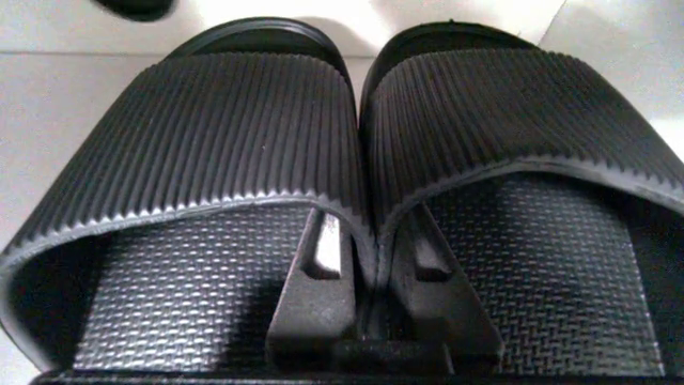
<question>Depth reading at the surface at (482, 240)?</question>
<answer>0.12 meters.</answer>
